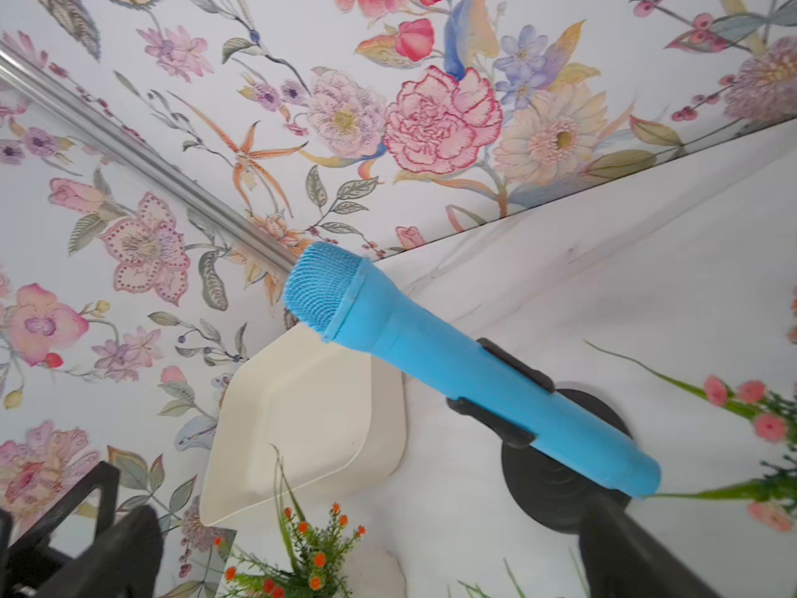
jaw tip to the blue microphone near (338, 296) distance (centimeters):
12.5
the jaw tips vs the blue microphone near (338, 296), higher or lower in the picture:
lower
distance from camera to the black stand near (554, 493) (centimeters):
35.1
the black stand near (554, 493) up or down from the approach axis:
down
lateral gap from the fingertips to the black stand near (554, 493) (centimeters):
15.8 right
